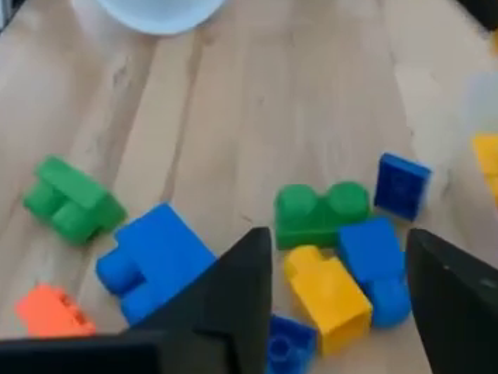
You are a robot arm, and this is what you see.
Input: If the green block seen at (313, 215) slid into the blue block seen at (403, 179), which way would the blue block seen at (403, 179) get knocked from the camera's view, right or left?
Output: Right
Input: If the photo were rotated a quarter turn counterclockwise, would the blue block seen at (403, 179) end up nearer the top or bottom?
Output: Top
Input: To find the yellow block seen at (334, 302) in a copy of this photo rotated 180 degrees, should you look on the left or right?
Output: Left
